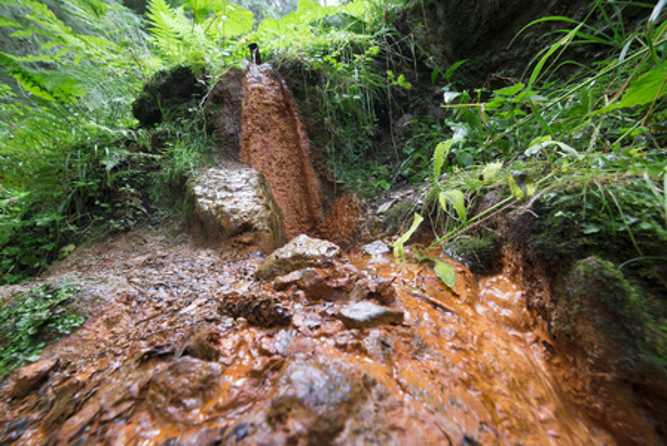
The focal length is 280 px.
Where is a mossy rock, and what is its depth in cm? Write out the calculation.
Position in the image: (168, 95)
Opposite edges: (134, 116), (202, 76)
Apparent span = √((202 - 134)² + (116 - 76)²) = 79 px
Physical span ≈ 45.2 cm
Distance from the camera = focal length · physical span / apparent span = 280 · 45.2 / 79 = 160.2 cm
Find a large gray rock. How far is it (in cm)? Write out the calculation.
Position in the image: (238, 207)
Opposite edges: (198, 176), (284, 241)
Apparent span = √((284 - 198)² + (241 - 176)²) = 108 px
Physical span ≈ 50.2 cm
Distance from the camera = focal length · physical span / apparent span = 280 · 50.2 / 108 = 130.1 cm
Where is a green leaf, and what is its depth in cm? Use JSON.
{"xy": [548, 143], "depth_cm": 72.2}
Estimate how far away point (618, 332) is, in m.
0.54
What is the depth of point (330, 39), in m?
1.59
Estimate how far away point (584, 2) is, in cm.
111.6
